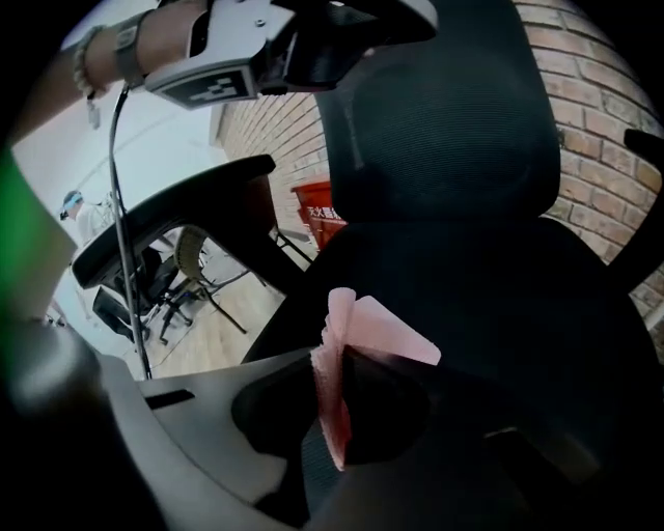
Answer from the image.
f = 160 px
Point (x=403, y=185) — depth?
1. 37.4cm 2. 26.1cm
2
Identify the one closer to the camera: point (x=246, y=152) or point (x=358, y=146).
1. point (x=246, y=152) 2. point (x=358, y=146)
2
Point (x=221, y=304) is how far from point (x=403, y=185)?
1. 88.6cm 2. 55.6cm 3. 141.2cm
3
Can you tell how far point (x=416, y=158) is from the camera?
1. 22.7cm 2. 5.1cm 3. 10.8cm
1
